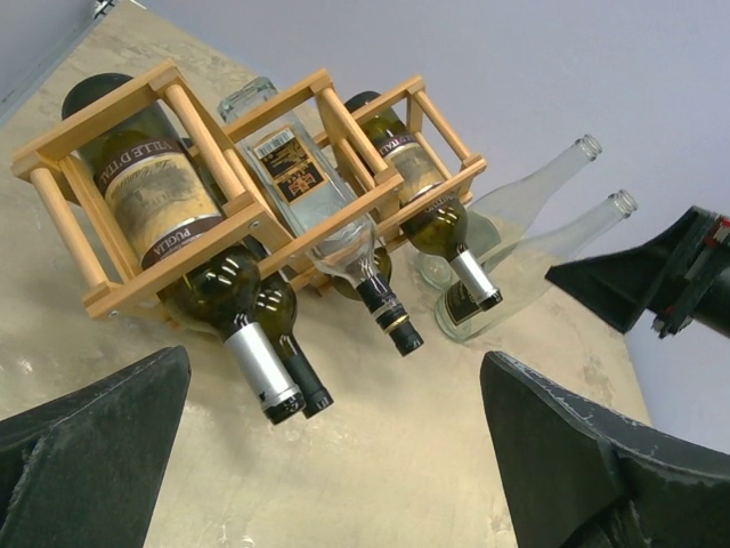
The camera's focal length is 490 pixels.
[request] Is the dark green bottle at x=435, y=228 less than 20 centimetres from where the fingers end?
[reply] No
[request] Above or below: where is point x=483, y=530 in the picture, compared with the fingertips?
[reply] Below
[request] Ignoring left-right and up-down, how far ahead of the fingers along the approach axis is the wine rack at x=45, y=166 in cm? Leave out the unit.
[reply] 19
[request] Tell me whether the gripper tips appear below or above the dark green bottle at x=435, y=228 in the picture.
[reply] Below
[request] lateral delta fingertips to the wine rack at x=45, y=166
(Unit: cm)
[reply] 20 left
